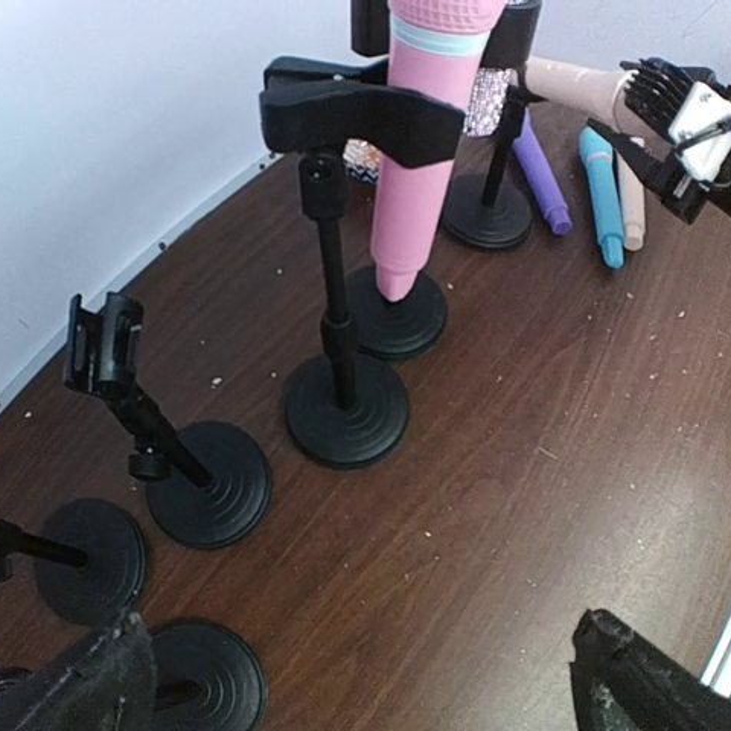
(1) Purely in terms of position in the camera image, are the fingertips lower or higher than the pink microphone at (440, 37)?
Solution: Lower.
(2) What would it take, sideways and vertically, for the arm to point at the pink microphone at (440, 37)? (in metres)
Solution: 0.025 to the right, 0.132 up
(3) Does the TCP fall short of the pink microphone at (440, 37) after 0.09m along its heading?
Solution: Yes.
